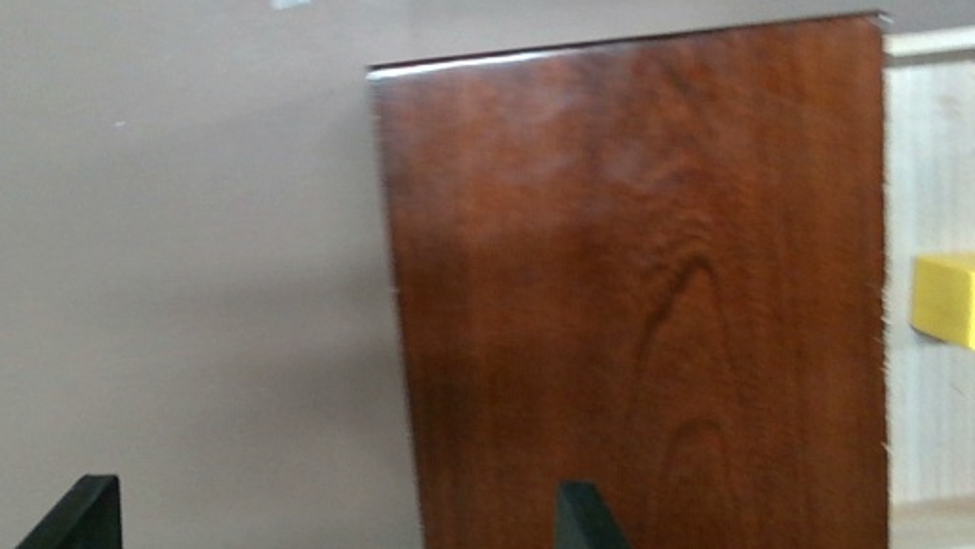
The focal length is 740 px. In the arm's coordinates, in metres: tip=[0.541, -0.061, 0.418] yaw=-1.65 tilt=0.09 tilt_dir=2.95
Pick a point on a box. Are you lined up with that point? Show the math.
Box: pixel (636, 325)
Where the gripper would land: (379, 200)
Offset right in the image ≈ 0.136 m
Offset up in the image ≈ -0.035 m
Image right, in the arm's axes = (cos(yaw), sin(yaw)) = (cos(-1.65), sin(-1.65)) = (-0.079, -0.997)
Image up, in the arm's axes = (-sin(yaw), cos(yaw)) = (0.997, -0.079)
Move = offset right × image right + offset up × image up = 0.136 × (-0.079, -0.997) + (-0.035) × (0.997, -0.079) = (-0.046, -0.133) m
New position = tip + move = (0.541, -0.061) + (-0.046, -0.133) = (0.495, -0.194) m
Distance to move = √((-0.046)² + (-0.133)²) = 0.141 m
Lined up (within 0.02 m)? 0.141 ≥ 0.02, so no
